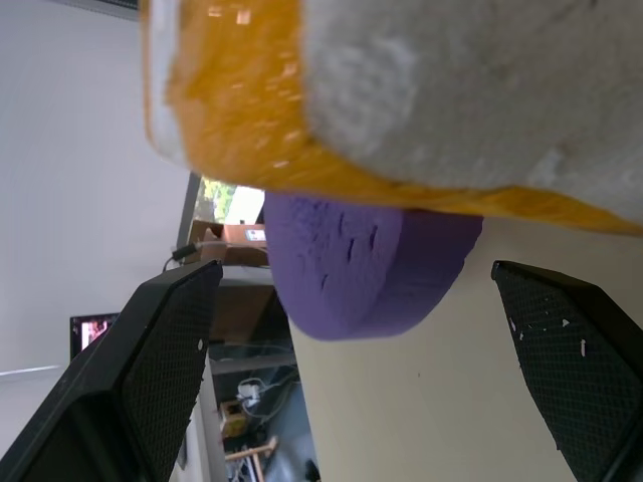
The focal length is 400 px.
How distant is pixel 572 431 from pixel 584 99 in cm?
5.7

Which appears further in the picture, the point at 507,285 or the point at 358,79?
the point at 507,285

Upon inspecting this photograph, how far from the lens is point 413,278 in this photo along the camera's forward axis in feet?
0.320

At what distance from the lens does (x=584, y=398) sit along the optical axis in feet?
0.220

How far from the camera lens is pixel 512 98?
0.198 feet

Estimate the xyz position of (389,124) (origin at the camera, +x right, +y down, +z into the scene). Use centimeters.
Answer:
(1.0, -1.8, 6.1)

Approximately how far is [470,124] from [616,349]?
0.042 m

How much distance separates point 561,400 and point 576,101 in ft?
0.175

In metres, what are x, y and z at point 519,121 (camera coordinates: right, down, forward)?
(0.031, -0.020, 0.063)

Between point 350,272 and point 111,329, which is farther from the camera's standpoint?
point 350,272

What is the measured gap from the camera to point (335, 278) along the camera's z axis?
0.390 ft

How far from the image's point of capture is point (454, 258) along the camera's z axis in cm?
9.8

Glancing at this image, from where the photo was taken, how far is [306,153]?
0.067 m

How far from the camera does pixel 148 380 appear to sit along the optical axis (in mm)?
62

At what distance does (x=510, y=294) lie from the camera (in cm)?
9.3

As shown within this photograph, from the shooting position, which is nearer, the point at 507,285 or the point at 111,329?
the point at 111,329

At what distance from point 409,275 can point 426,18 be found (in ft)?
0.190

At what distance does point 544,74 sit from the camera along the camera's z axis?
0.058m

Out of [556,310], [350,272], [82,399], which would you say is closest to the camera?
[82,399]

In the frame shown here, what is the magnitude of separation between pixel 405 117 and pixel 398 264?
0.135ft

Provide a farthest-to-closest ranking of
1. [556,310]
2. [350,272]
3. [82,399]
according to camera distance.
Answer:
[350,272]
[556,310]
[82,399]

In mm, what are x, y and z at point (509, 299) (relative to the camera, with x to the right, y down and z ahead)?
(44, 13, 93)

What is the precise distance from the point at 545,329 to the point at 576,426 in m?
0.018
